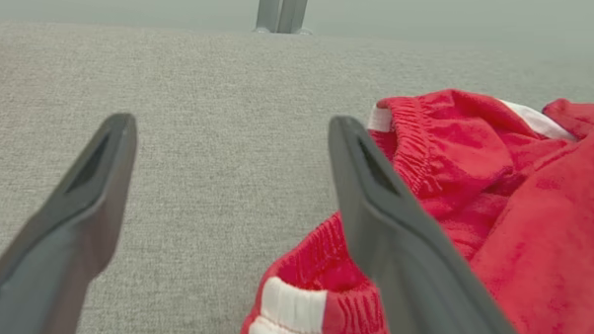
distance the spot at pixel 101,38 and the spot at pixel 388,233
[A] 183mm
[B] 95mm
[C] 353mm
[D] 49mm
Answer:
[C] 353mm
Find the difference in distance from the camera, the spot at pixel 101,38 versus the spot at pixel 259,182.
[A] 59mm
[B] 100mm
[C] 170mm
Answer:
[B] 100mm
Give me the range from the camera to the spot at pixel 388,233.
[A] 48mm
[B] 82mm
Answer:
[B] 82mm
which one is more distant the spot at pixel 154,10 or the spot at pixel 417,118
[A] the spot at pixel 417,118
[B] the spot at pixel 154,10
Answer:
[B] the spot at pixel 154,10
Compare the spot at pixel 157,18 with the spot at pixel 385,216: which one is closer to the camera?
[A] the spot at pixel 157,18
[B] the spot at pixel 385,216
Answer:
[B] the spot at pixel 385,216
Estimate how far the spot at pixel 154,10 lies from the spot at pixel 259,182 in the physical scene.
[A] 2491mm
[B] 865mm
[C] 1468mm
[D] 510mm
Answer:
[D] 510mm
